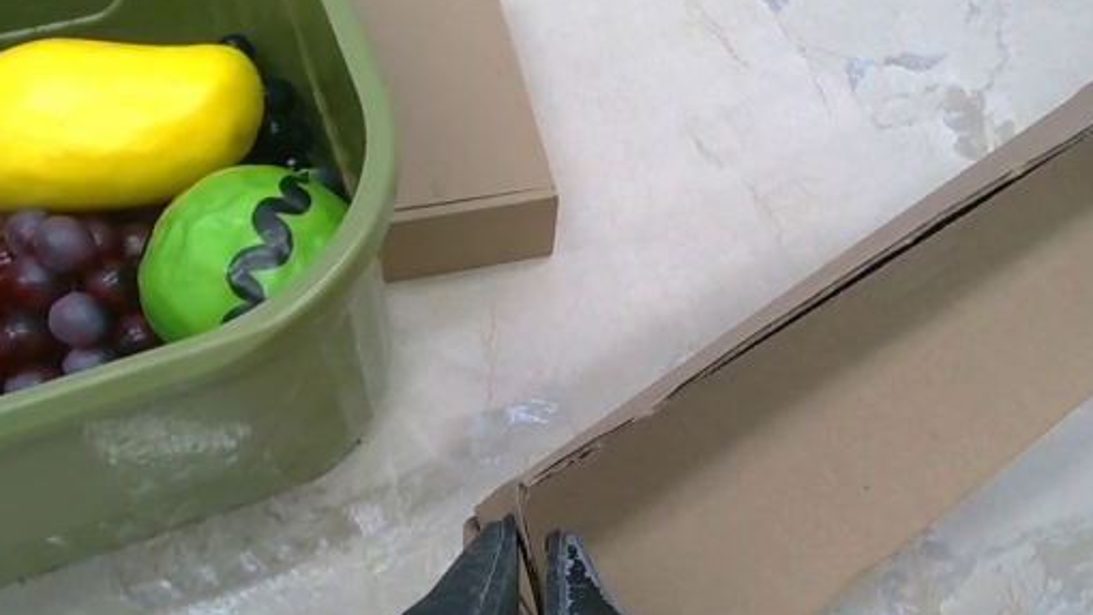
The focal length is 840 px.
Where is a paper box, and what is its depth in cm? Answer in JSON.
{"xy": [796, 453], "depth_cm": 20.8}
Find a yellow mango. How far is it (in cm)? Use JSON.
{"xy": [58, 123], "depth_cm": 30.4}
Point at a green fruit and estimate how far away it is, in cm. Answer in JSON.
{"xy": [249, 228], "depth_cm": 26.8}
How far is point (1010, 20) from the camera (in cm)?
54.1
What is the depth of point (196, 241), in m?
0.27
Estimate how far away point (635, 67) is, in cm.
49.4
